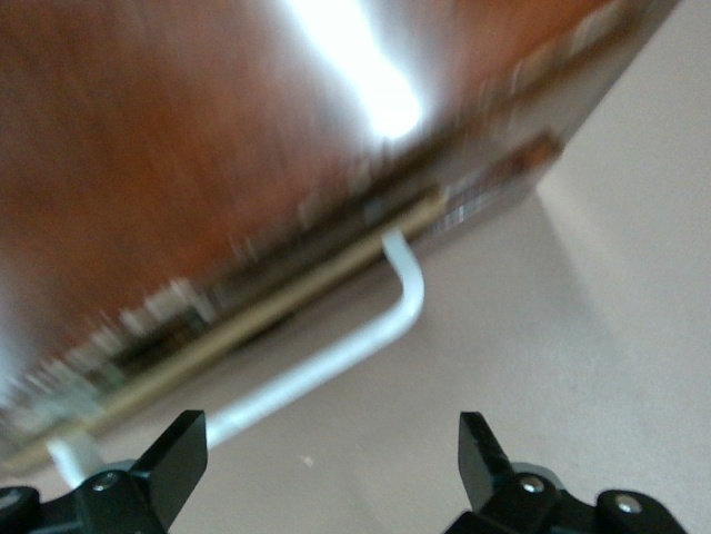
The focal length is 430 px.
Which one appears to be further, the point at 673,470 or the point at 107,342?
the point at 673,470

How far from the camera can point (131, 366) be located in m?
0.14

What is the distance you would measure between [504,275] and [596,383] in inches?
3.53

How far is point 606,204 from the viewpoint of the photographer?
0.28m

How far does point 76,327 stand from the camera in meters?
0.11

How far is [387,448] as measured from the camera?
0.989ft

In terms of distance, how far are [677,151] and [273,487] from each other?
1.181 feet

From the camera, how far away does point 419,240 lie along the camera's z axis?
0.663ft

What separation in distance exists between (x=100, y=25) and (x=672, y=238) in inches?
12.43

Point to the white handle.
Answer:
[332, 363]

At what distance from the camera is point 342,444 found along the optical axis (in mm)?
308

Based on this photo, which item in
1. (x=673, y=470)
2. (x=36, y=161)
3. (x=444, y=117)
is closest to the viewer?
(x=444, y=117)

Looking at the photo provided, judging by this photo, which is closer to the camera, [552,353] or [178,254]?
[178,254]

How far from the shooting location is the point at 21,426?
0.428ft

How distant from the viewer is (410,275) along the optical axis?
15.0 centimetres

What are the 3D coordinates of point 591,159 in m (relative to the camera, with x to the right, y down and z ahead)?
(0.155, -0.075, 0.286)

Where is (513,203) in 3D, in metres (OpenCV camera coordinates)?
(0.105, -0.047, 0.292)

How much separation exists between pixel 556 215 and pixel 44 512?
295 mm
